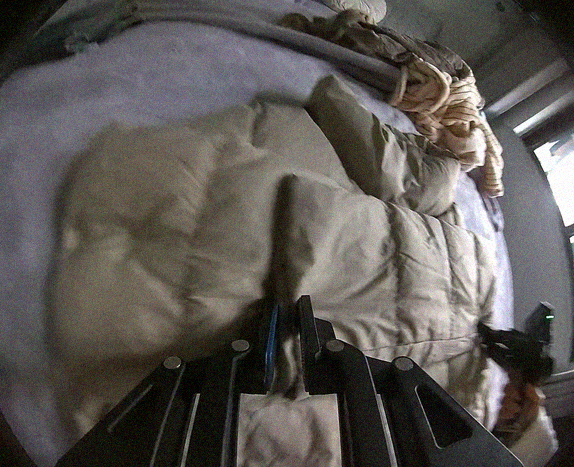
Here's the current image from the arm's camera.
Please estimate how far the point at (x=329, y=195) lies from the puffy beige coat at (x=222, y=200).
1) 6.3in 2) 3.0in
2
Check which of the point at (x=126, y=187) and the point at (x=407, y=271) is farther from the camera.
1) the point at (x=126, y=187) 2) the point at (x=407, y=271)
2
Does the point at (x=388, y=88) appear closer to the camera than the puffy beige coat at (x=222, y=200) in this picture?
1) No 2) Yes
1
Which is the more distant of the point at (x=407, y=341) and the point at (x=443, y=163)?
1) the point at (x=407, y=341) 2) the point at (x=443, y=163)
2
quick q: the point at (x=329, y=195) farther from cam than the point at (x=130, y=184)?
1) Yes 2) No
1
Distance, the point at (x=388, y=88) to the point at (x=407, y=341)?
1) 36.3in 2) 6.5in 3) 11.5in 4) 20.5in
4
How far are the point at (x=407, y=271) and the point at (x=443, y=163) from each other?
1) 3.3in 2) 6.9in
2
